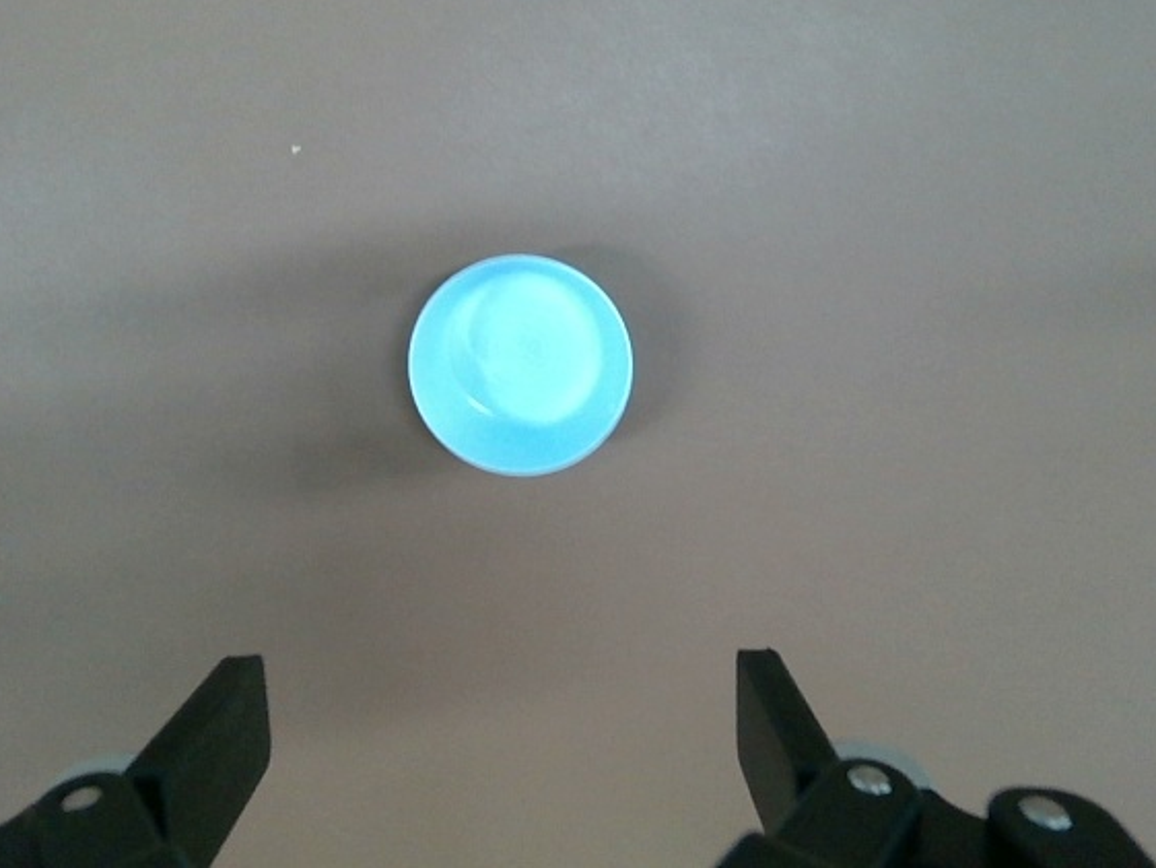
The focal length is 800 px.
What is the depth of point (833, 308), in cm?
46.7
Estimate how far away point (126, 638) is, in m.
0.512
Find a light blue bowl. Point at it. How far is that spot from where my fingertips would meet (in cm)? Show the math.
Where the fingertips would meet: at (502, 666), depth ≈ 16.4 cm
Light blue bowl: at (520, 365), depth ≈ 47.1 cm
Forward = object depth - fingertip depth = 47.1 - 16.4 = 30.7 cm
Right of the fingertips ≈ -1.0 cm
Down from the fingertips ≈ -6.6 cm
Total distance = sqrt(forward^2 + right^2 + down^2) = sqrt(30.7^2 + (-1.0)^2 + (-6.6)^2) = 31.4 cm
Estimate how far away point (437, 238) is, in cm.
45.7
